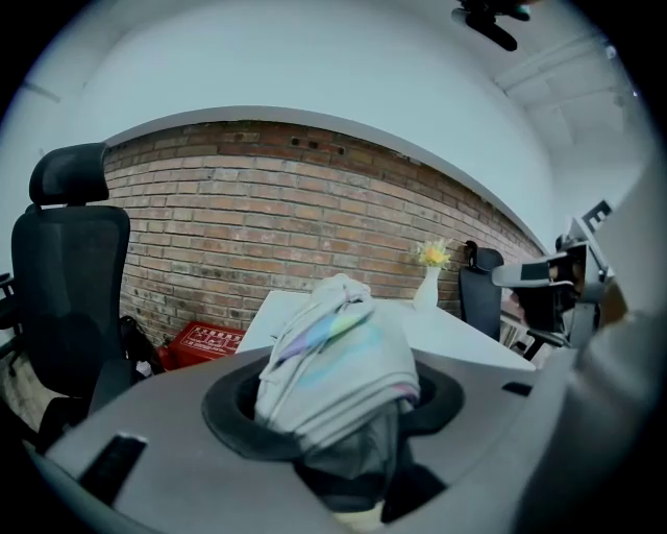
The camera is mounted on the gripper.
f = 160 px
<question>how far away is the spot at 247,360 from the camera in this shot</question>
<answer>I'd estimate 7.1 centimetres.</answer>
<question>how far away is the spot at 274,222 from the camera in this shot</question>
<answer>I'd estimate 59.9 centimetres.</answer>
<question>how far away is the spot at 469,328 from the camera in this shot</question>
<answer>I'd estimate 50.4 centimetres.</answer>
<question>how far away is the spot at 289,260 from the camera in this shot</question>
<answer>I'd estimate 63.6 centimetres.</answer>
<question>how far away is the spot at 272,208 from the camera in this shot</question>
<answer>I'd estimate 58.7 centimetres.</answer>
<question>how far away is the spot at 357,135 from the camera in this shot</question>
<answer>I'd estimate 52.4 centimetres.</answer>
